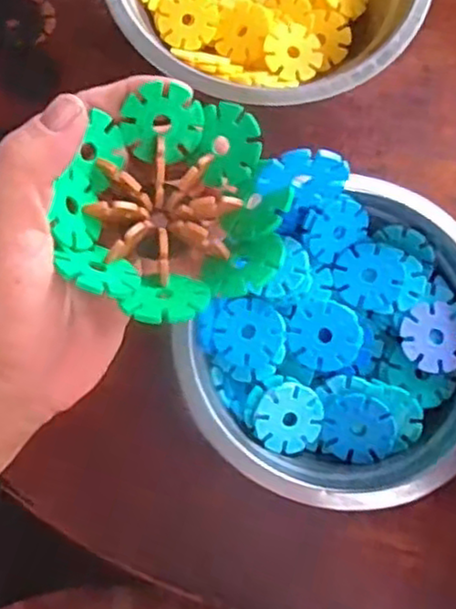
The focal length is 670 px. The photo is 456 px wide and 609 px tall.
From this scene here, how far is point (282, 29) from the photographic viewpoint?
1.130 ft

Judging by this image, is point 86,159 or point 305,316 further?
point 305,316

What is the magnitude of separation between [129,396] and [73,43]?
19.5cm

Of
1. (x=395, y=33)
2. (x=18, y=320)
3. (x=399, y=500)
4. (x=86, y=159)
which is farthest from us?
(x=395, y=33)

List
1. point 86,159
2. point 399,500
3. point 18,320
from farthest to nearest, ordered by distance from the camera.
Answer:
point 399,500
point 86,159
point 18,320

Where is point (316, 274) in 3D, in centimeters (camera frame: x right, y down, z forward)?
(4.2, -1.5, 32.8)

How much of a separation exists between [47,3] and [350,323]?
0.240 meters

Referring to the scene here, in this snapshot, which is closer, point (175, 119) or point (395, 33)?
point (175, 119)

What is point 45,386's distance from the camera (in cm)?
23.7

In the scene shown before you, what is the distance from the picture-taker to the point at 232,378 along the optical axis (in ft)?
1.031

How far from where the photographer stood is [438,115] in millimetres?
368

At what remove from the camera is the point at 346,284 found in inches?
12.77

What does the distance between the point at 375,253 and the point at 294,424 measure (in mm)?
89

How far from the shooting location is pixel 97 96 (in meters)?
0.251

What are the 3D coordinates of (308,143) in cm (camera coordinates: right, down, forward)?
(4.3, -8.7, 36.0)

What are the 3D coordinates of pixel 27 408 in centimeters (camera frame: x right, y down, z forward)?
(-7.3, 3.8, 23.9)

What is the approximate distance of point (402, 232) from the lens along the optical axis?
327mm

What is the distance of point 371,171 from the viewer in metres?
0.360

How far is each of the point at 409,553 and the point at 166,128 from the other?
0.223 metres

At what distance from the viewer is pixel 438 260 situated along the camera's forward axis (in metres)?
0.327

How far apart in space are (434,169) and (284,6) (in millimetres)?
118

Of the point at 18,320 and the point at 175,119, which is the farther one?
the point at 175,119

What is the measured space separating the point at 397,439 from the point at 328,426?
3.1cm
